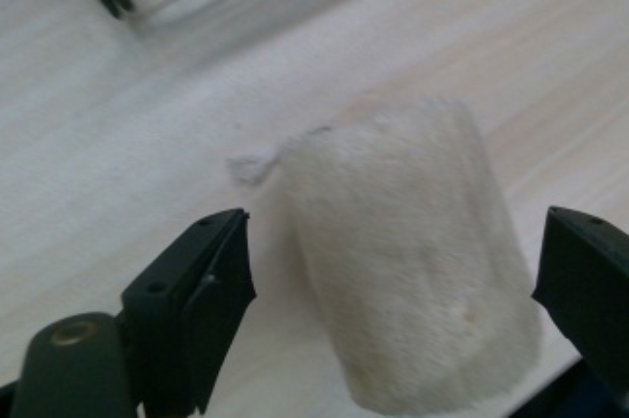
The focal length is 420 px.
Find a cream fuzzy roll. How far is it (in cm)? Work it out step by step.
Position in the image: (415, 264)
Opposite edges: (368, 121), (461, 408)
Apparent span = sqrt((461 - 368)^2 + (408 - 121)^2) = 302 px
True span: about 7.6 cm
Distance from the camera = focal length * true span / apparent span = 420 * 7.6 / 302 = 10.6 cm
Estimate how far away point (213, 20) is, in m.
0.143
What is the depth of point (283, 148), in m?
0.153
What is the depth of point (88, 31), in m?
0.135
